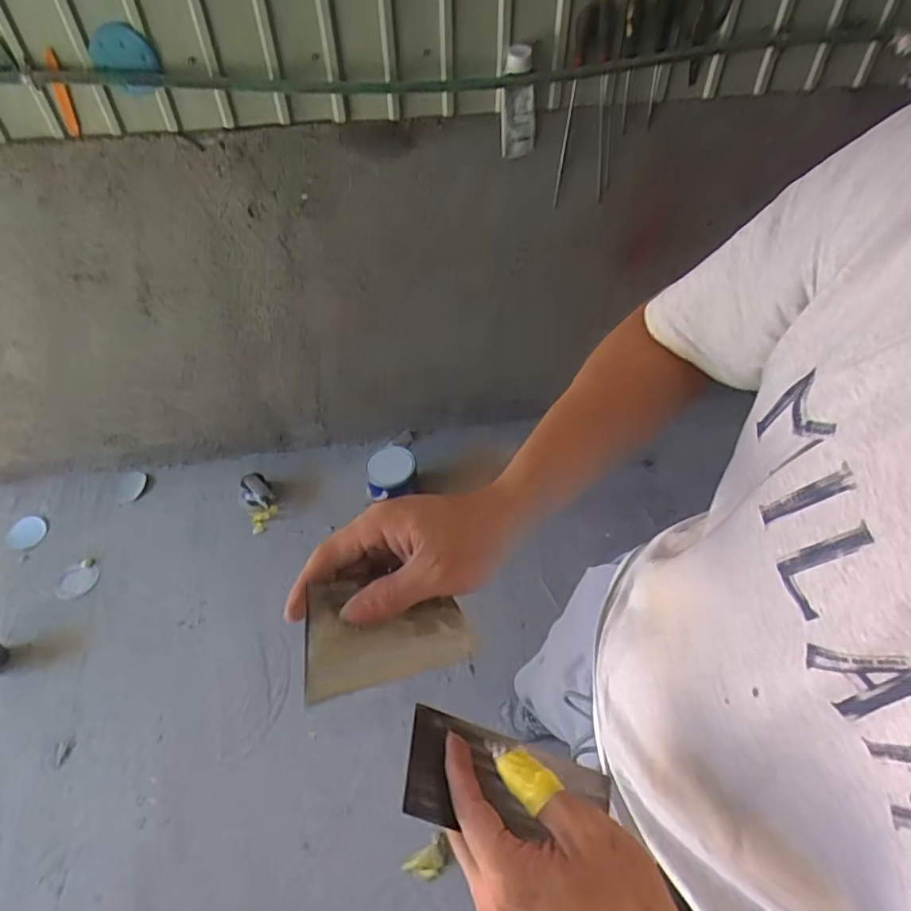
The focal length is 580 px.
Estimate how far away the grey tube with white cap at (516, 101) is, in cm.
136.6
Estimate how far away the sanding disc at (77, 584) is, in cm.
163.1
